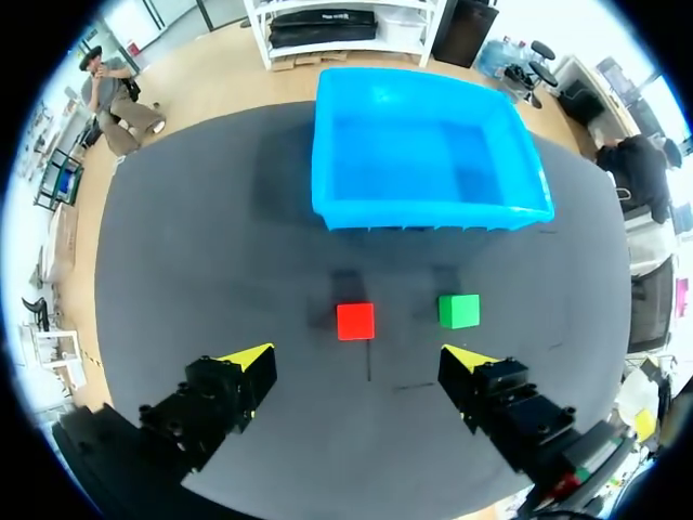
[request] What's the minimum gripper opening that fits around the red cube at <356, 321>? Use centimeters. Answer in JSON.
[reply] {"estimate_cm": 3.0}
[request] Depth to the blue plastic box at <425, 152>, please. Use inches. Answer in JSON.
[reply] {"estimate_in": 9.1}
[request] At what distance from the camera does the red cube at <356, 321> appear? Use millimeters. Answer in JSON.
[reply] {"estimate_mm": 181}
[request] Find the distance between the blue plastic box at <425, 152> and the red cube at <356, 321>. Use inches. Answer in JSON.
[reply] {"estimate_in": 7.8}
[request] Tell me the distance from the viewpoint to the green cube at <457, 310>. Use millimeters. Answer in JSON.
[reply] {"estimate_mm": 185}
